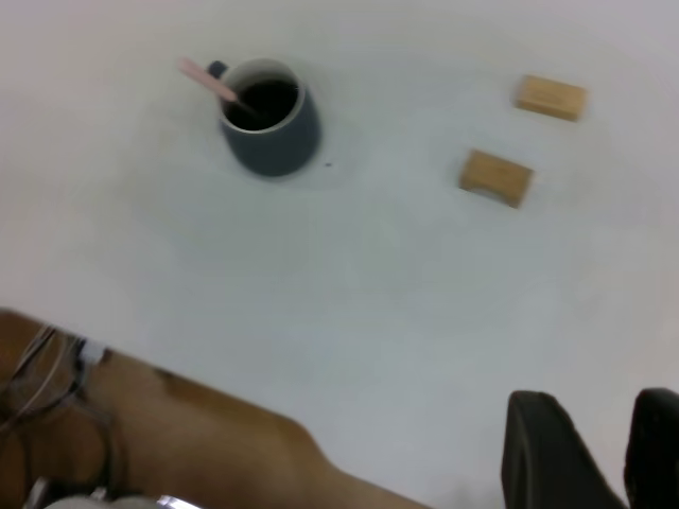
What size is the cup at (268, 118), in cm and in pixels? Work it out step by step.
Real span ≈ 10.9 cm
Edges: (254, 59), (282, 175)
Apparent span = sqrt((282 - 254)^2 + (175 - 59)^2) = 119 px
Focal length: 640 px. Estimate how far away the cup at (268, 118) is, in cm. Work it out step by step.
Depth = focal length * real span / apparent span = 640 * 10.9 / 119 = 58.6 cm
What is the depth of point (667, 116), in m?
0.62
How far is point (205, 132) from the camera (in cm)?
66.3
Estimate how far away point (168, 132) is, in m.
0.67
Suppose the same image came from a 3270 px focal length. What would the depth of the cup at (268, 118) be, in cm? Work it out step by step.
Depth = focal length * real span / apparent span = 3270 * 10.9 / 119 = 299.5 cm
